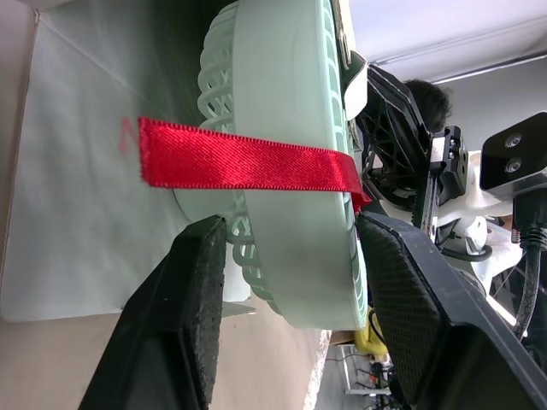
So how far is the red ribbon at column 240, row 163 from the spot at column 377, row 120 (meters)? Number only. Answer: 0.129
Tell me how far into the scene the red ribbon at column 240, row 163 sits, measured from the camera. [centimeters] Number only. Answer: 7.2
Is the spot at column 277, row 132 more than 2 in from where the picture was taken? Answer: Yes.
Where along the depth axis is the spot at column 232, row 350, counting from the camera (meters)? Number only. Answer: 0.185
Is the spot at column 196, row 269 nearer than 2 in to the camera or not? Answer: No.
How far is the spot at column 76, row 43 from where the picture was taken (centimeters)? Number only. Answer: 11.5
